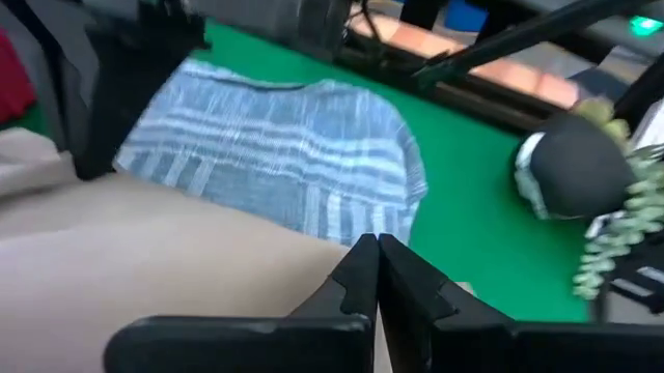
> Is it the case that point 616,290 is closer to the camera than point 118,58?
Nope
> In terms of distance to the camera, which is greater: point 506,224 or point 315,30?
Point 506,224
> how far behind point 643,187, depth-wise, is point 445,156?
4.5 inches
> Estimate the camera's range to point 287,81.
16.4 inches
